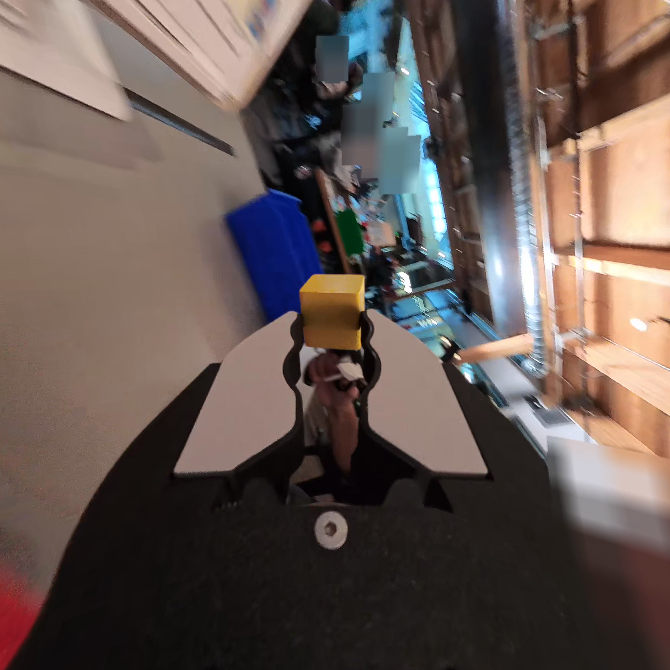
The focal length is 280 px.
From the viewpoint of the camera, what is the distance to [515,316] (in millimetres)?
4325

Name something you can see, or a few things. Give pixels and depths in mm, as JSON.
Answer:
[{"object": "blue bin", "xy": [275, 253], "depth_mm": 519}, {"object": "yellow cube", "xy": [332, 314], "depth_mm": 131}, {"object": "grey worktop", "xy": [109, 272], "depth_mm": 275}]

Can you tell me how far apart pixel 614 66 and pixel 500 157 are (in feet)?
3.683

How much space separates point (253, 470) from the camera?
0.210 ft

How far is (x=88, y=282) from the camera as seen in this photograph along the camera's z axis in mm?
253

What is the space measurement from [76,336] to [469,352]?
190.20 inches

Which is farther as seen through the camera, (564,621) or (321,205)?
(321,205)

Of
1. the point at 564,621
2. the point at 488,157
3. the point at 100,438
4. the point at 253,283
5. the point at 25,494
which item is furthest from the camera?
the point at 488,157

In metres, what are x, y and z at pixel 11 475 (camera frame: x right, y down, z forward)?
(-0.204, 0.088, 0.177)

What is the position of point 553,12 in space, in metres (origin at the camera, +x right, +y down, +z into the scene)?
(2.135, -3.154, 2.746)

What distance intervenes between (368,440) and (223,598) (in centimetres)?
3.9

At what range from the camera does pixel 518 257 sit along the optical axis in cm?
395.8

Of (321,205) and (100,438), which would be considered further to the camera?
(321,205)

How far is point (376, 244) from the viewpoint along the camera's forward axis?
2683 mm

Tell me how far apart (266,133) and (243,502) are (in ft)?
13.498

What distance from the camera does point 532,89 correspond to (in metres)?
2.924

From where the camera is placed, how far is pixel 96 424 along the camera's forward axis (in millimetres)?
230

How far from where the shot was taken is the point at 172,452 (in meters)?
0.066
